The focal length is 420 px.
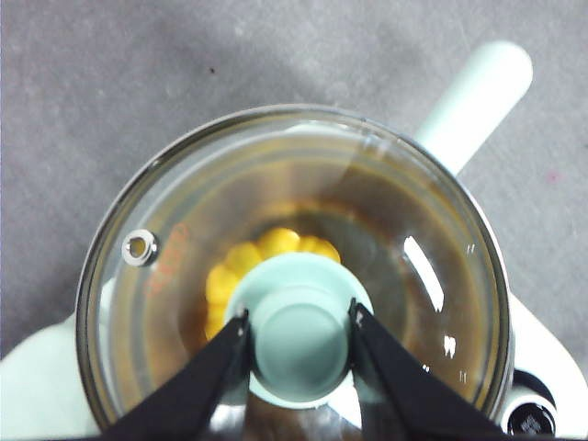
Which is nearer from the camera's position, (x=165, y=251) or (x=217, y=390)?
(x=217, y=390)

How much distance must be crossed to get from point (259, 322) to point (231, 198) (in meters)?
0.068

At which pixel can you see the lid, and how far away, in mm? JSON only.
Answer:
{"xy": [387, 212], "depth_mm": 163}

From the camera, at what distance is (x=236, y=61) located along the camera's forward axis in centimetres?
32.5

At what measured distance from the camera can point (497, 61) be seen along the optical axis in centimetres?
20.7

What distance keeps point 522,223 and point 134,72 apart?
31.4 cm

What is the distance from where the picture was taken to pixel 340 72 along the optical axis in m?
0.324

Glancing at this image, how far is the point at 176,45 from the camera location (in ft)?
1.070

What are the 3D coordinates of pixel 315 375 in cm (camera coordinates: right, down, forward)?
(0.4, 3.8, 10.3)

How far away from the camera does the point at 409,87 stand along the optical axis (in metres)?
0.322

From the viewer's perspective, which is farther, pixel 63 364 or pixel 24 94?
pixel 24 94

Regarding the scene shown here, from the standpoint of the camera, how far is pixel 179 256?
16.0cm

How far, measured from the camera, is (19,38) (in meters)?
0.329

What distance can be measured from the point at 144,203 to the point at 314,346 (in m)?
0.093

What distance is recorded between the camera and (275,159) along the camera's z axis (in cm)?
16.3

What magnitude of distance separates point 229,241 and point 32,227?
0.732 ft

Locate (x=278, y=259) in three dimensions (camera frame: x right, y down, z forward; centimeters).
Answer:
(-0.6, 1.1, 11.6)

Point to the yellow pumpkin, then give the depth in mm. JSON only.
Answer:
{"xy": [247, 261], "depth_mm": 161}

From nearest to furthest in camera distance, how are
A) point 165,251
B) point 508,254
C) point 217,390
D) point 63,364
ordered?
point 217,390 → point 165,251 → point 63,364 → point 508,254
